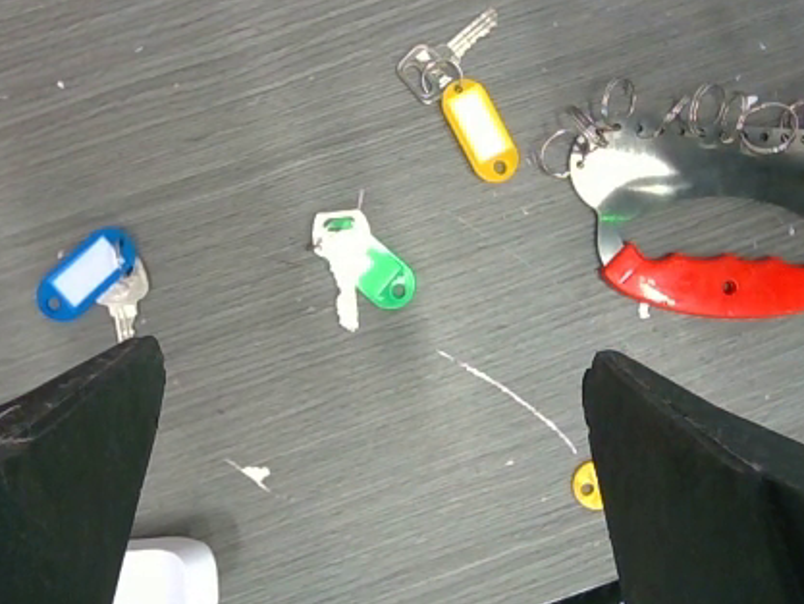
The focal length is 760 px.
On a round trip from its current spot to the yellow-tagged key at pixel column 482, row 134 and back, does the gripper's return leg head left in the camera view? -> yes
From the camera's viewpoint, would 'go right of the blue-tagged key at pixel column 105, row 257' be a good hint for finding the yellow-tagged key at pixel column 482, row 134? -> yes
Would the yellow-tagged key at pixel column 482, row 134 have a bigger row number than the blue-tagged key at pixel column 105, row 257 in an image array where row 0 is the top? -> no
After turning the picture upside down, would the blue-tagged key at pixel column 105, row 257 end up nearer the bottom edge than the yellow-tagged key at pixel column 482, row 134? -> no
